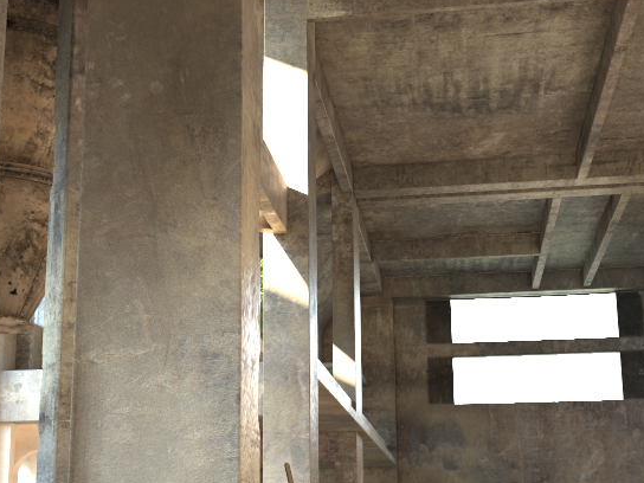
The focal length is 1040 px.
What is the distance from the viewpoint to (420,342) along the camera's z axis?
30.2 m

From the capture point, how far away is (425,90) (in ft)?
60.3

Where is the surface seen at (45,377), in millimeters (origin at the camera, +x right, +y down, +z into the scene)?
(-2115, 1037, 7874)

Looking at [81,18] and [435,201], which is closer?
[81,18]

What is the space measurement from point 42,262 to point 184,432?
3869 mm

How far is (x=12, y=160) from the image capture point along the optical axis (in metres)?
9.27

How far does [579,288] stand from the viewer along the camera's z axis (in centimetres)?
2967

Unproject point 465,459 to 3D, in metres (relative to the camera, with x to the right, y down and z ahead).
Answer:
(4.06, 6.17, 29.04)

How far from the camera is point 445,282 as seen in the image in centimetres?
3026

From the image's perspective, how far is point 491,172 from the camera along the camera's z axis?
21428 mm

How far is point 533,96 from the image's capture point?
18667mm

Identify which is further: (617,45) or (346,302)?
(346,302)

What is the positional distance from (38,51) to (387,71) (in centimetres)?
925

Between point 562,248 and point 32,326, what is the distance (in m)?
20.2

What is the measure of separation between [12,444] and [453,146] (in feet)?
35.0

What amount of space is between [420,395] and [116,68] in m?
23.7

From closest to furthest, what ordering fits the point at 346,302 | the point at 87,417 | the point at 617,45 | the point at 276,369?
the point at 87,417 < the point at 276,369 < the point at 617,45 < the point at 346,302

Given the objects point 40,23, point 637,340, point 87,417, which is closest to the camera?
point 87,417

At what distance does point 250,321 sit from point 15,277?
3563 millimetres

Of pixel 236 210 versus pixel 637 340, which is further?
pixel 637 340

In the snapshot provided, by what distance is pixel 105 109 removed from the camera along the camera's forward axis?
705 centimetres

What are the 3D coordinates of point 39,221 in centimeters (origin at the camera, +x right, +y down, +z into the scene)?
(-258, -17, 951)

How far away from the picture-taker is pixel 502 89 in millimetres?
18364
